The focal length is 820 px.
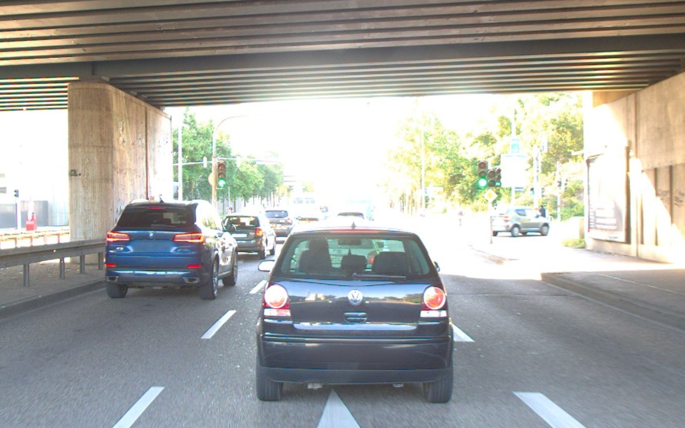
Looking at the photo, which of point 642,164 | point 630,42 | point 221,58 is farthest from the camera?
point 642,164

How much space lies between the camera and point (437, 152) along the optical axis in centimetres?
7974

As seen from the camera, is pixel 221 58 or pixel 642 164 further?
pixel 642 164

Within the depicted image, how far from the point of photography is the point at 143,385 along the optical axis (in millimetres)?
7252

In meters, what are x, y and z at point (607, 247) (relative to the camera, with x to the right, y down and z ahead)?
(8.58, 1.03, 26.86)

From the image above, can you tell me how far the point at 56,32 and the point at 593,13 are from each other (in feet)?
35.9

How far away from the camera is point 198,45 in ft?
60.9

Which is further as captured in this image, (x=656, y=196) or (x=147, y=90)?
(x=147, y=90)

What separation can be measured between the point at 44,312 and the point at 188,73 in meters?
11.2

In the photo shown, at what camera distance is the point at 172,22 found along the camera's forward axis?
16308 mm

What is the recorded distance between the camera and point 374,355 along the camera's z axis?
235 inches

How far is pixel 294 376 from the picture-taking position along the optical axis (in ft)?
19.7

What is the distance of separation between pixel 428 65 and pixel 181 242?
10809mm

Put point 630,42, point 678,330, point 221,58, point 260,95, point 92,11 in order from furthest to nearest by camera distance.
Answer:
point 260,95, point 221,58, point 630,42, point 92,11, point 678,330

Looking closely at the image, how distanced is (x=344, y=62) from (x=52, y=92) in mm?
10435

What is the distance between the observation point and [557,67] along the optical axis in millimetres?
22674

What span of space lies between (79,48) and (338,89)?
9900 mm

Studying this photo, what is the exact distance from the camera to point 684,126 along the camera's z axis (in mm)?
20619

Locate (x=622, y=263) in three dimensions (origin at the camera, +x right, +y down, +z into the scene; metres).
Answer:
(7.18, 1.21, 21.37)

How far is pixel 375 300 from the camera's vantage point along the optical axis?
20.1 feet

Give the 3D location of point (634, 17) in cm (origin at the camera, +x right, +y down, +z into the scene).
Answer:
(592, -380, 1687)

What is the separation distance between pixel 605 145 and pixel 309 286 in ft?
66.9

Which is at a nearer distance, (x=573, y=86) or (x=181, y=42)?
(x=181, y=42)
